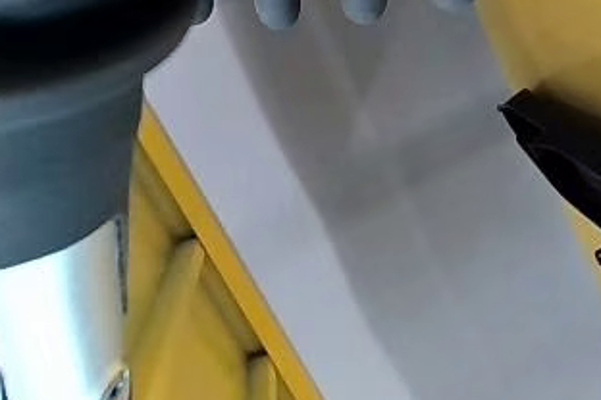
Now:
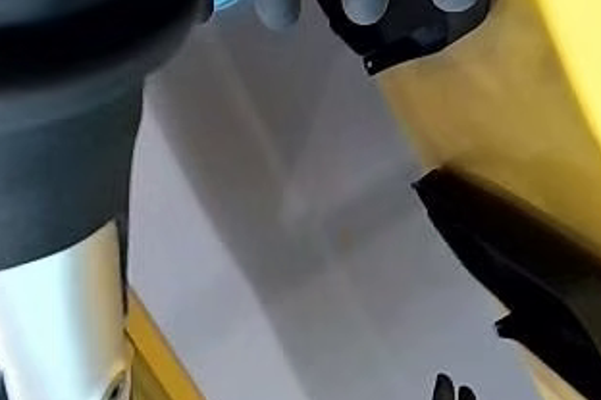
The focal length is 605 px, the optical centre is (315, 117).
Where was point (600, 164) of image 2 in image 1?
out of view
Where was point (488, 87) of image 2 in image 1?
out of view
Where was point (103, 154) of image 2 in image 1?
on the gripper
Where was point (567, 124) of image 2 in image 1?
out of view
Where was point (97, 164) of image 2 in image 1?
on the gripper
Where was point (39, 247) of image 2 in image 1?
on the gripper
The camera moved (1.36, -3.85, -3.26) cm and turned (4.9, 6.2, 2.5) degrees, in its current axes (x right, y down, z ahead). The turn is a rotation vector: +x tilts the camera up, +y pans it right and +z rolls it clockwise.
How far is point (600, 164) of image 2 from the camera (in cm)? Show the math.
Same point in image 1: out of view, so can't triangulate
Estimated depth: about 32.9 cm
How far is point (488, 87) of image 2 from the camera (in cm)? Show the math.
Same point in image 1: out of view, so can't triangulate
Estimated depth: about 40.1 cm
